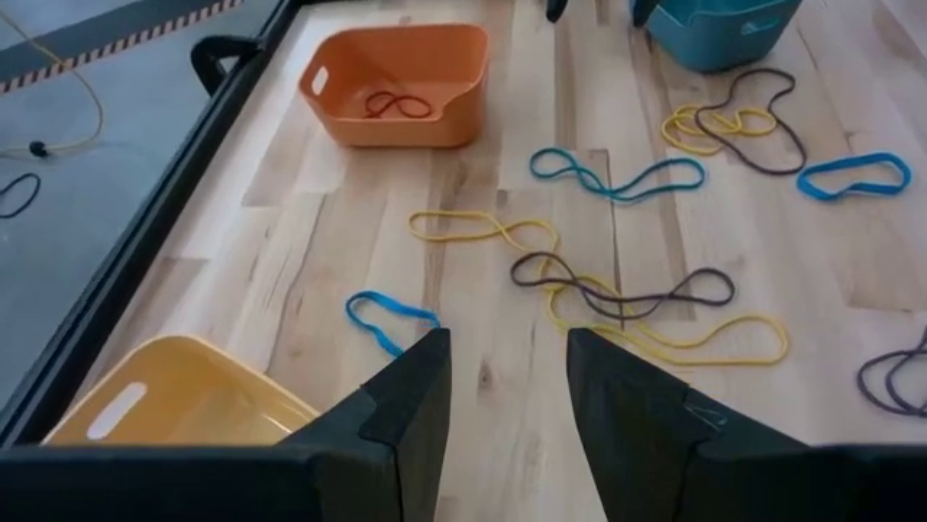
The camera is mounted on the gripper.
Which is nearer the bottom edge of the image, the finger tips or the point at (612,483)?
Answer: the point at (612,483)
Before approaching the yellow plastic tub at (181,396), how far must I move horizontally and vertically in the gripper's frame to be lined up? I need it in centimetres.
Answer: 18.4 cm to the left, then 11.5 cm down
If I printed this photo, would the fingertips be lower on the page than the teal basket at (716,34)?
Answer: yes
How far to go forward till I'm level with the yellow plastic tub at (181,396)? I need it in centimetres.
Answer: 14.0 cm
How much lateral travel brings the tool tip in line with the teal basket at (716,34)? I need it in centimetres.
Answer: 19.2 cm to the right
